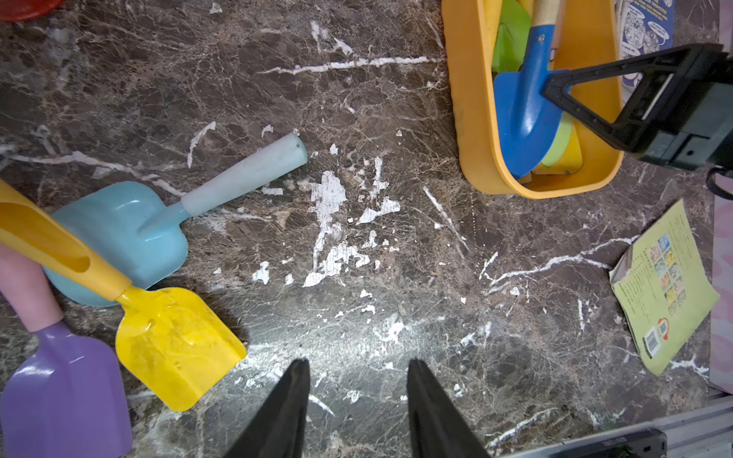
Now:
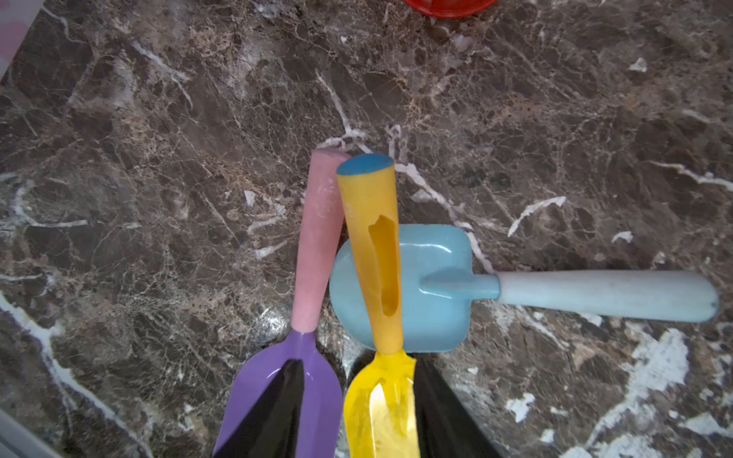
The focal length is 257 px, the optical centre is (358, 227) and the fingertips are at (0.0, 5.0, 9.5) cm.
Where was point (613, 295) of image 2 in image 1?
[247, 170]
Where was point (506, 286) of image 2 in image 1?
[185, 202]
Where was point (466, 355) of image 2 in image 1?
[207, 265]
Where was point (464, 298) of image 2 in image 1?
[175, 227]
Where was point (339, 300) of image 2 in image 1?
[64, 288]
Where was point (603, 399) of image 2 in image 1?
[309, 236]
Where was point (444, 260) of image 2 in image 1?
[147, 209]
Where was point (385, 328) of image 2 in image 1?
[90, 281]
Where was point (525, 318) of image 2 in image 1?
[233, 216]
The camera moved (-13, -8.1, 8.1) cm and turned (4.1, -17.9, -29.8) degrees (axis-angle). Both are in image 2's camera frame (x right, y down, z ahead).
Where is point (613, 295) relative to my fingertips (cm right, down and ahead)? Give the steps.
Match in image 1: (247, 170)
Lens distortion: small
With the camera's turn undone = (247, 170) rotated by (-4.1, 17.9, 29.8) degrees = (365, 167)
Shift in x = 365 - 613 = -248 px
Pixels from centre = 365 - 358 = 7 px
Depth = (focal length × move right - pixels from centre × move ahead) / shift = (257 × (-13) - 7 × 8.1) / (-248) = (-3341 - 56.7) / (-248) = -3397.7 / (-248) = 13.7 cm
Right of the camera ≈ 13.7 cm
Down from the camera ≈ 3.4 cm
Offset = (right, down, depth) - fingertips = (13.7, 3.4, 13.7) - (0.0, 5.0, 9.5) = (13.7, -1.6, 4.2) cm
If I closed now, would that point be between the fingertips? no
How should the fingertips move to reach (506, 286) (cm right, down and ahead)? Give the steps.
Match in image 1: (185, 202)
Lens distortion: small
With the camera's turn undone = (185, 202) rotated by (-4.1, 17.9, 29.8) degrees = (307, 169)
Shift in x = 307 - 506 = -199 px
Pixels from centre = 307 - 358 = -51 px
Depth = (focal length × move right - pixels from centre × move ahead) / shift = (257 × (-13) - (-51) × 8.1) / (-199) = (-3341 - (-413.1)) / (-199) = -2927.9 / (-199) = 14.7 cm
Right of the camera ≈ 8.5 cm
Down from the camera ≈ 3.1 cm
Offset = (right, down, depth) - fingertips = (8.5, 3.1, 14.7) - (0.0, 5.0, 9.5) = (8.5, -1.9, 5.2) cm
If I closed now, would that point be between the fingertips? no
